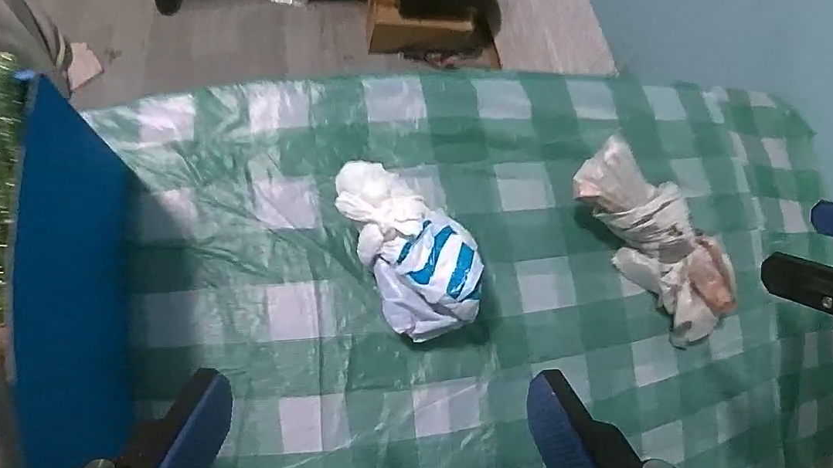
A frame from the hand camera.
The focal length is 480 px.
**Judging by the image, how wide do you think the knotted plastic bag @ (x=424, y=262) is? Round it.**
5 centimeters

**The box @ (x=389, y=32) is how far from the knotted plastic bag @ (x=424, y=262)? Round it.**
97 centimeters

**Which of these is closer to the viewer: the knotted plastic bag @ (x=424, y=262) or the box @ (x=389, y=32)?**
the knotted plastic bag

